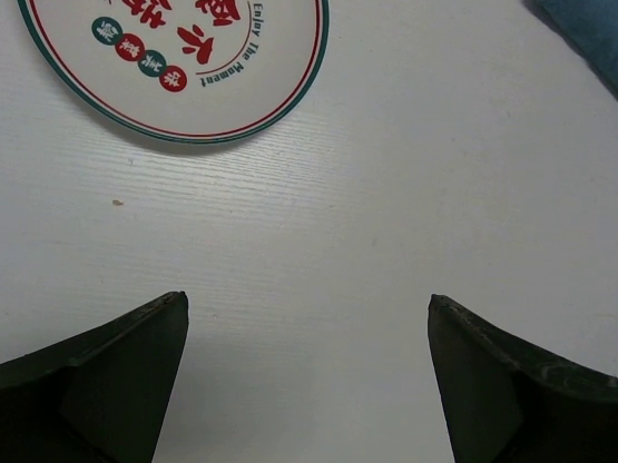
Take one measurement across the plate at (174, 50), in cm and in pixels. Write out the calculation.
Physical size ≈ 17.9 cm
Edges: (49, 63), (320, 63)
Size in pixels = 320 − 49 = 271 px
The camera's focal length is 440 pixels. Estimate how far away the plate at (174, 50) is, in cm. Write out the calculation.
Depth = focal length × physical size / size in pixels = 440 × 17.9 / 271 = 29.1 cm
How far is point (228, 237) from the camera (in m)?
0.326
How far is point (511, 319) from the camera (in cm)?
42.7
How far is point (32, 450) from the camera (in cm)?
7.2
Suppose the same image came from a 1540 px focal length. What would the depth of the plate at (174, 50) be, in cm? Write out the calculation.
Depth = focal length × physical size / size in pixels = 1540 × 17.9 / 271 = 101.7 cm
